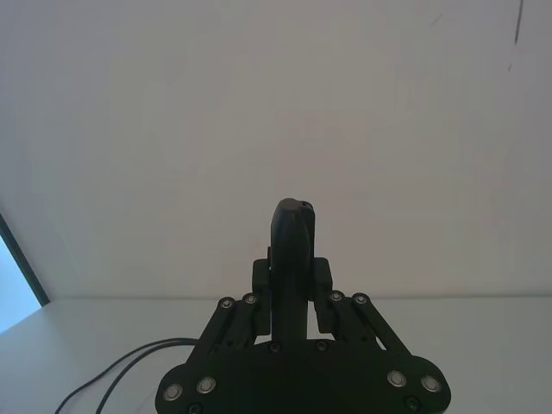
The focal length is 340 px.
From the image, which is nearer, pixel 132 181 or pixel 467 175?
pixel 467 175

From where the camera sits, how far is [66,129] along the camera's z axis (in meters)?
0.56

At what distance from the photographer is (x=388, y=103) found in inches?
14.91

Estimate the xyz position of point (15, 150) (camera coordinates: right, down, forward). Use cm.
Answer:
(-47.3, -10.4, 61.6)

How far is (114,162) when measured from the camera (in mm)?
558

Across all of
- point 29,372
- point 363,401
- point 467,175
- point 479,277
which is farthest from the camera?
point 29,372

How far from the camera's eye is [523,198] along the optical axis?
14.74 inches

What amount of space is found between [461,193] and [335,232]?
0.541 ft

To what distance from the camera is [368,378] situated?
0.10 metres

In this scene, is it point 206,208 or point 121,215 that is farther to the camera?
point 121,215

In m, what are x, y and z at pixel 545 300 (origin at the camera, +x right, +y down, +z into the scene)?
(0.315, 0.108, 0.391)

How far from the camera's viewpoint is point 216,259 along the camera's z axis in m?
0.58

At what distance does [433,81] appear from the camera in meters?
0.35

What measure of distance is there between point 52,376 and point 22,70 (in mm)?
477

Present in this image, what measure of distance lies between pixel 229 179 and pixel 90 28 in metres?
0.28

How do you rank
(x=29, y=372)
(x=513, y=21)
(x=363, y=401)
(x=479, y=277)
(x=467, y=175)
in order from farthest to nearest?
(x=29, y=372)
(x=479, y=277)
(x=467, y=175)
(x=513, y=21)
(x=363, y=401)

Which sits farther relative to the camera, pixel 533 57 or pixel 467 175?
pixel 467 175

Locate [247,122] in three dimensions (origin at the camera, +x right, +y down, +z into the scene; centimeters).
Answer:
(-3.5, -11.1, 44.7)

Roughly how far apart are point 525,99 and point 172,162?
44.6 cm

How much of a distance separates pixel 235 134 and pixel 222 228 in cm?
16.1

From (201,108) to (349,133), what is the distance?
0.662 feet

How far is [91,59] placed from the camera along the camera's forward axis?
48.2 centimetres

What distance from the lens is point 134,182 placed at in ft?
1.84
